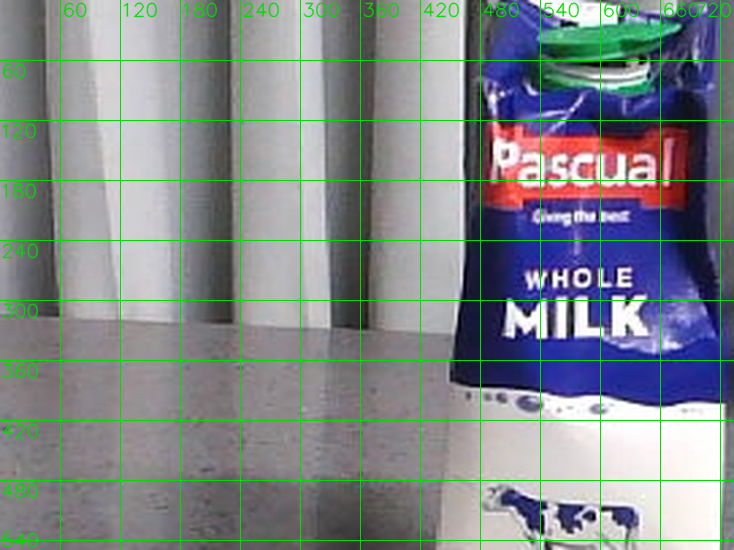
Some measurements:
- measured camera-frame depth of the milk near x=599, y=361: 319 mm
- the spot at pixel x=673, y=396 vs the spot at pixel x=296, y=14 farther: the spot at pixel x=296, y=14
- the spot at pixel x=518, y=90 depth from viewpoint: 320 mm
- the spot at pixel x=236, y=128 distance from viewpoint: 782 mm
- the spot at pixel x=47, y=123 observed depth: 801 mm
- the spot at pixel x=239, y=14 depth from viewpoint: 767 mm
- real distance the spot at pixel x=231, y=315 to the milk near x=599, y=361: 538 mm
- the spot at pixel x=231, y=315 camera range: 838 mm
